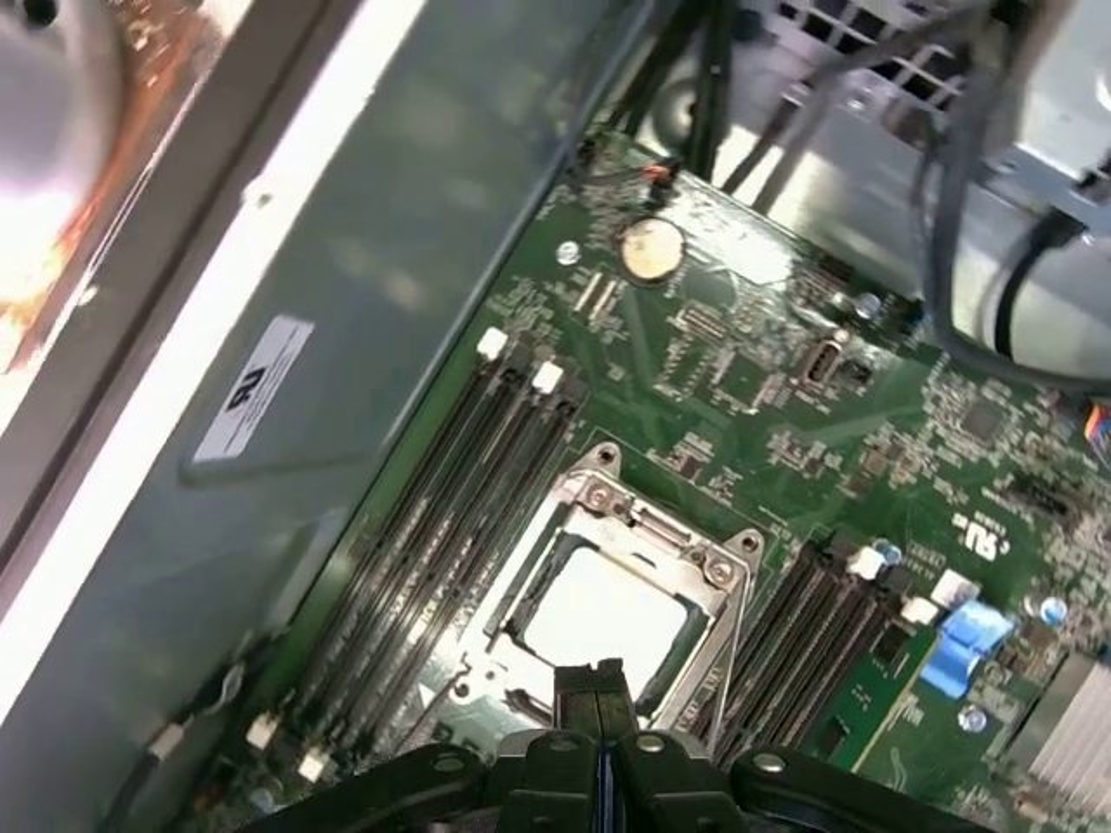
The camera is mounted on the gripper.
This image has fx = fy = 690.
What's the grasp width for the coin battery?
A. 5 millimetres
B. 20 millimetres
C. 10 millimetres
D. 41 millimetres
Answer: B. 20 millimetres
